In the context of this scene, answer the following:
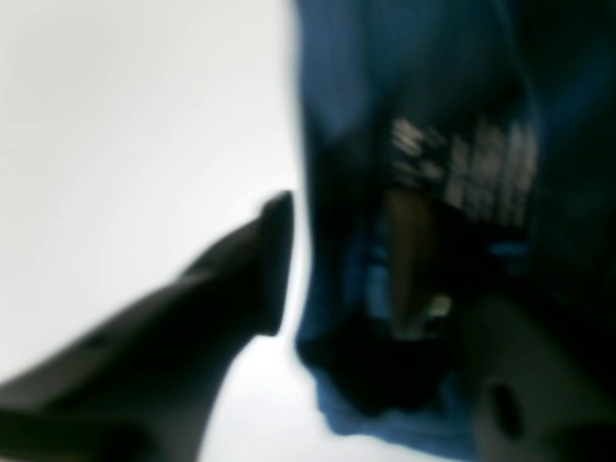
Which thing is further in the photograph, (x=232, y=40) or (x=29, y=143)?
(x=29, y=143)

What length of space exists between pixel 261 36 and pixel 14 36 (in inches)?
5.01

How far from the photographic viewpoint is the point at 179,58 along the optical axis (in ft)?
0.45

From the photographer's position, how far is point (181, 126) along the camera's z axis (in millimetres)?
144

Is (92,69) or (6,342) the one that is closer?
(92,69)

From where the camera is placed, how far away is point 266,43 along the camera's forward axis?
12.0 cm

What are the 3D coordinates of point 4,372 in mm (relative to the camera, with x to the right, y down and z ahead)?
(-208, 97, 258)

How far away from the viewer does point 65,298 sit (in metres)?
0.21

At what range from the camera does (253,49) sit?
0.12 m

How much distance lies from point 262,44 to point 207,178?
0.180ft

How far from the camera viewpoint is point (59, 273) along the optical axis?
204mm

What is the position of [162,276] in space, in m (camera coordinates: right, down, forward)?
(-0.067, 0.021, 0.170)

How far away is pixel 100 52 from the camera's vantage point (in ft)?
0.50

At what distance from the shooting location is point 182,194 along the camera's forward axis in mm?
154

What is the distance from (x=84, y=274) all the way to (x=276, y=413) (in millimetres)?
124

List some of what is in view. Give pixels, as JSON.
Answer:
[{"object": "T-shirt", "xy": [568, 193]}]

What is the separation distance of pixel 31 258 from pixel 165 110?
0.442ft
